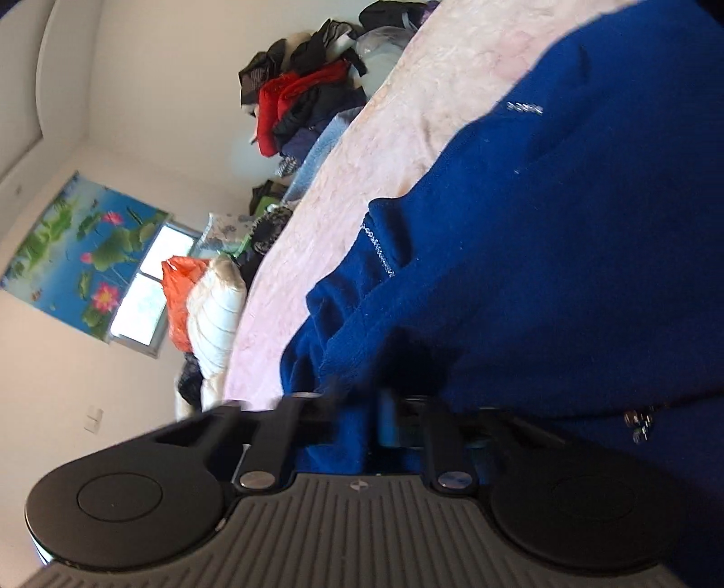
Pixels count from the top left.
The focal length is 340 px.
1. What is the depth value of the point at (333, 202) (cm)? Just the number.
55.1
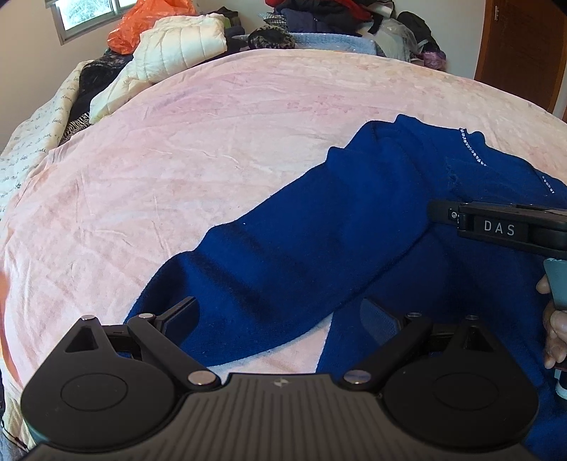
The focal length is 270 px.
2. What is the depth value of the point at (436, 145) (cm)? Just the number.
28.3
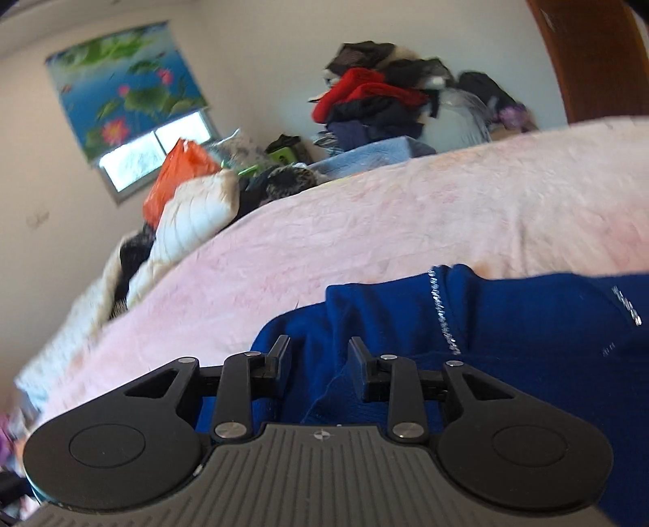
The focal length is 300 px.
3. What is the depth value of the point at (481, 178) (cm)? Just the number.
40.1
